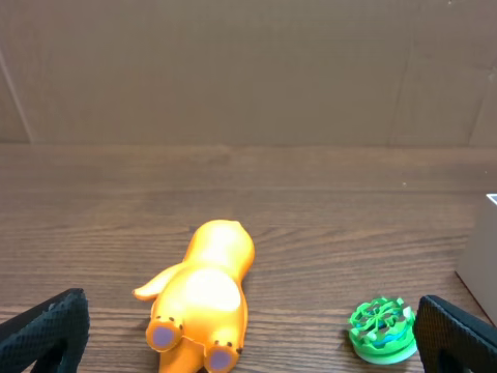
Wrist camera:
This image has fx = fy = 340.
If the gripper closed right now aiming at the green disc toy seen at column 382, row 319, on which side of the gripper, from the camera's view, would the green disc toy seen at column 382, row 319 be left behind, left or right?
right
Which way, left or right, would the orange plush toy seen at column 196, row 331 travel in the picture if someone kicked it straight away from the green disc toy seen at column 382, row 319?
left
